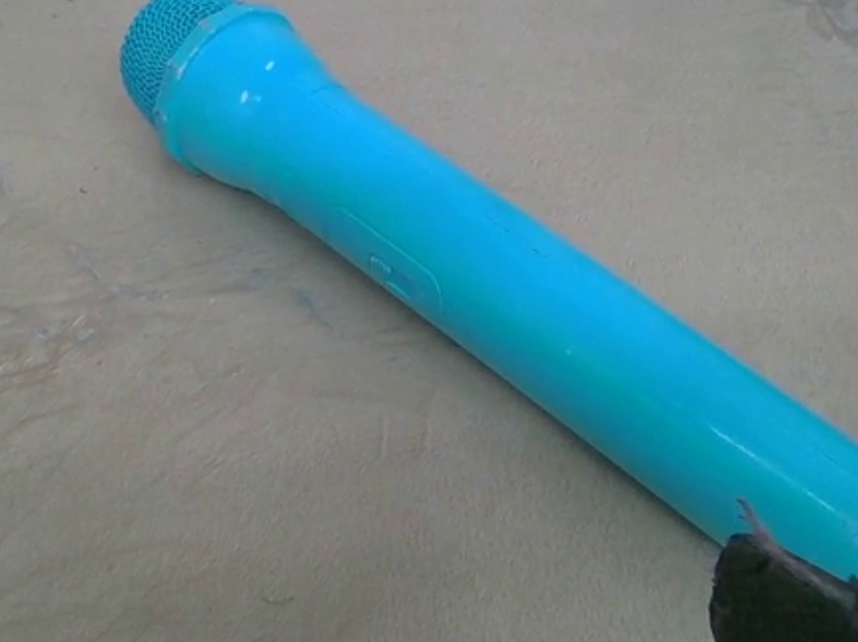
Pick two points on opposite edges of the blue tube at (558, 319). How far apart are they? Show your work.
Real span ≈ 3.1 cm
Edge pixels: (513, 381), (598, 266)
Span in the image = sqrt((598 - 513)^2 + (381 - 266)^2) = 143 px
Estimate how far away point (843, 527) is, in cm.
13.5
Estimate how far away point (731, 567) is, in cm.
8.8
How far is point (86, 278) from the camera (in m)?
0.21
